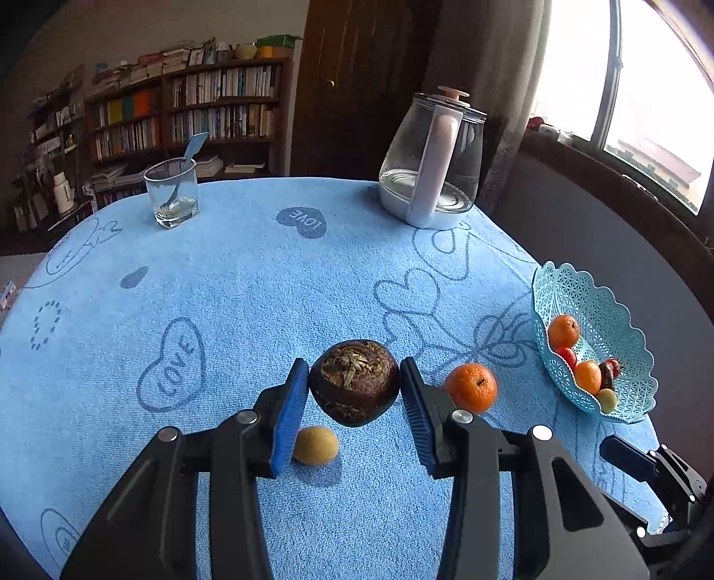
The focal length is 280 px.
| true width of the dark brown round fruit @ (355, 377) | 4.0 centimeters |
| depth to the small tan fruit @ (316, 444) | 13.5 centimeters |
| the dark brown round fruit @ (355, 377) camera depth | 11.0 centimeters |
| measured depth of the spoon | 23.0 centimeters |
